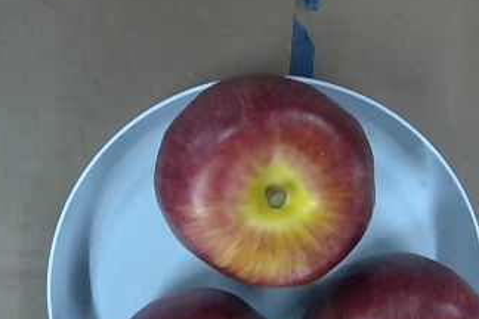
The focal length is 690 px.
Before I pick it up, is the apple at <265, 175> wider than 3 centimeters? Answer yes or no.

Yes

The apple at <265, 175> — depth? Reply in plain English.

Seen from the camera, the apple at <265, 175> lies at a depth of 8.8 inches.

